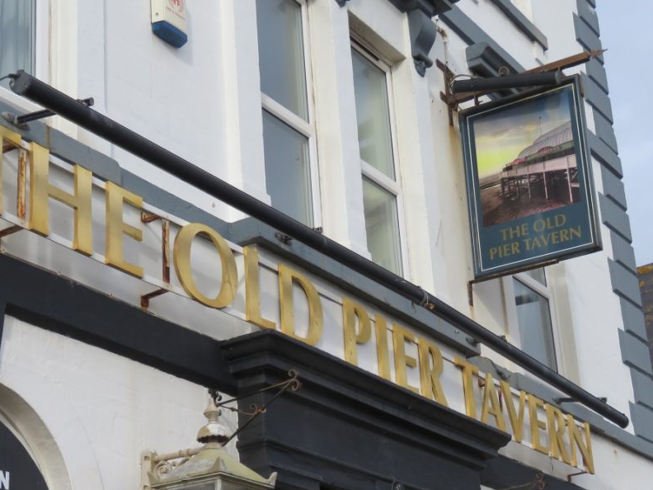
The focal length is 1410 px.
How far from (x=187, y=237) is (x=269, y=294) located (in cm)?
86

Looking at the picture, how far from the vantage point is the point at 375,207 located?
1013cm

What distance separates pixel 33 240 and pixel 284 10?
3.74m

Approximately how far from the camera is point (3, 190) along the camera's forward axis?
6.29 m

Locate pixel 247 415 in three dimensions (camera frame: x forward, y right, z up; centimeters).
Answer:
(741, -41, -90)

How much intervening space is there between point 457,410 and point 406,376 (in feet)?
2.48

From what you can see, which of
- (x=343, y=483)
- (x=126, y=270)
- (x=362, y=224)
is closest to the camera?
(x=126, y=270)

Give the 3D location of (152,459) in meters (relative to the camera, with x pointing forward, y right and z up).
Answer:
(6.69, -0.83, -1.02)

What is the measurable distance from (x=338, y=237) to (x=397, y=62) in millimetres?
2159

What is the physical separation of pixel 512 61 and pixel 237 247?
5.45 meters

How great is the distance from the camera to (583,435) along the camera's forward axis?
11.2m

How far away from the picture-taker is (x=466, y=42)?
469 inches

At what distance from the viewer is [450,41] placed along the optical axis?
38.2 ft

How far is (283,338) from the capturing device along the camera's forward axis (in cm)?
738

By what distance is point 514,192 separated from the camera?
10618 mm

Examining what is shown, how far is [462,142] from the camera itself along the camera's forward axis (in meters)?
11.1

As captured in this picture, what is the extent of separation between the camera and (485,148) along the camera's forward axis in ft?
35.8

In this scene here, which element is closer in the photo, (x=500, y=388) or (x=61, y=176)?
(x=61, y=176)

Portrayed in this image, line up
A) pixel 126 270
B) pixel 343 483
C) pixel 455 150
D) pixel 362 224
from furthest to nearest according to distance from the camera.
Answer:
1. pixel 455 150
2. pixel 362 224
3. pixel 343 483
4. pixel 126 270

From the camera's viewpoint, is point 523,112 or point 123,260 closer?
point 123,260

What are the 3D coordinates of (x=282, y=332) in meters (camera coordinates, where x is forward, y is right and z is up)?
(7.50, -0.23, -0.47)

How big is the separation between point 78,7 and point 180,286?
1563mm

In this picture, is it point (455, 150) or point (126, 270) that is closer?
point (126, 270)
